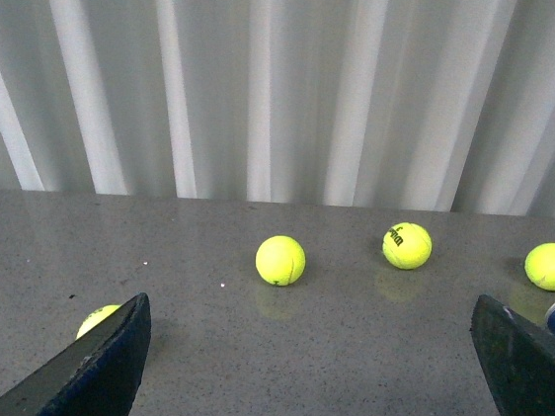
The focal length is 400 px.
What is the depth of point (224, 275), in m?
0.558
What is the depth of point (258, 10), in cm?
58.3
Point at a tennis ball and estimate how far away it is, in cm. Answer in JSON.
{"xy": [554, 267], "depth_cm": 53.0}
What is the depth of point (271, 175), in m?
0.718
